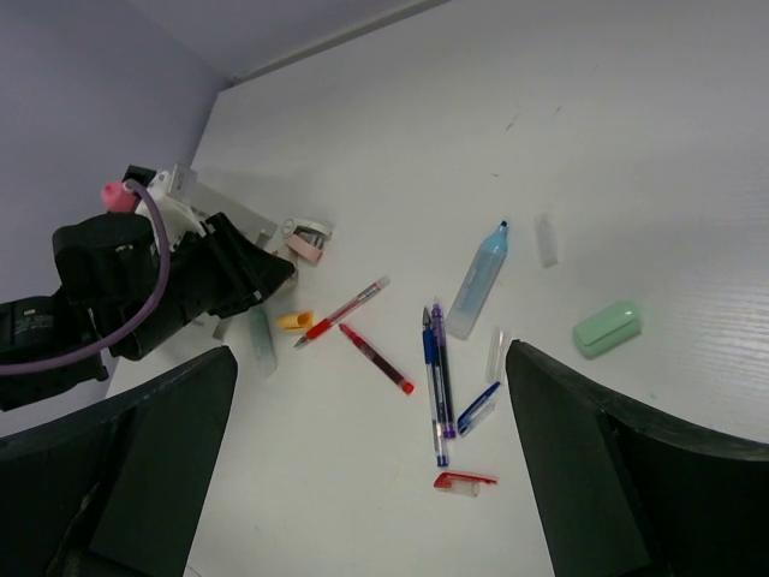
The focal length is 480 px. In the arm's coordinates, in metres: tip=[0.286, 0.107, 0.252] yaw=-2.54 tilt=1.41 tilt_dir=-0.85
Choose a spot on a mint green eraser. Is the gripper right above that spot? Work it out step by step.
Mint green eraser: pixel (609, 327)
Going straight down, the gripper lands at: (592, 452)
Gap right in the image ≈ 0.032 m
Gap up in the image ≈ 0.074 m
Image right, in the arm's axes = (cos(yaw), sin(yaw)) = (cos(-2.54), sin(-2.54)) = (-0.824, -0.566)
Image up, in the arm's axes = (-sin(yaw), cos(yaw)) = (0.566, -0.824)
Move = gap right × image right + gap up × image up = 0.032 × (-0.824, -0.566) + 0.074 × (0.566, -0.824) = (0.016, -0.079) m
Target = tip + move = (0.286, 0.107) + (0.016, -0.079) = (0.302, 0.028) m
Length of the move = √(0.016² + (-0.079)²) = 0.081 m
Lined up (within 0.02 m)? 0.081 ≥ 0.02, so no
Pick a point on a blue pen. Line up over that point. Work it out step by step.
Blue pen: pixel (482, 405)
Going straight down, the gripper lands at: (592, 452)
Gap right in the image ≈ -0.073 m
Gap up in the image ≈ 0.043 m
Image right, in the arm's axes = (cos(yaw), sin(yaw)) = (cos(-2.54), sin(-2.54)) = (-0.824, -0.566)
Image up, in the arm's axes = (-sin(yaw), cos(yaw)) = (0.566, -0.824)
Move = gap right × image right + gap up × image up = -0.073 × (-0.824, -0.566) + 0.043 × (0.566, -0.824) = (0.084, 0.006) m
Target = tip + move = (0.286, 0.107) + (0.084, 0.006) = (0.370, 0.113) m
Length of the move = √(0.084² + 0.006²) = 0.084 m
Lined up to begin with (within 0.02 m)? 0.084 ≥ 0.02, so no
